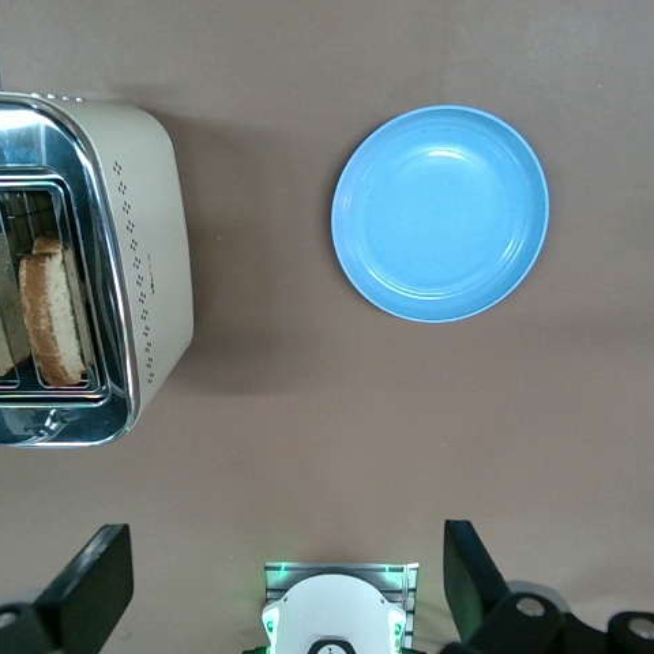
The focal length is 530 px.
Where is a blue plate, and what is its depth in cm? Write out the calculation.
Location: (443, 203)
Edge pixels: (333, 214), (548, 214)
Span in pixels = 548 - 333 = 215 px
Actual span ≈ 19.8 cm
Depth = focal length * actual span / span in pixels = 530 * 19.8 / 215 = 48.8 cm
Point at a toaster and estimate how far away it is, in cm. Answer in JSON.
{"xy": [25, 166], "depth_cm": 32.1}
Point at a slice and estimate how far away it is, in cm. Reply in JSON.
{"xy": [45, 299], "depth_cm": 32.8}
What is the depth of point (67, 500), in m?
0.65
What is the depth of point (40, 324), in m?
0.33
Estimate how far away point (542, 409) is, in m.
0.58
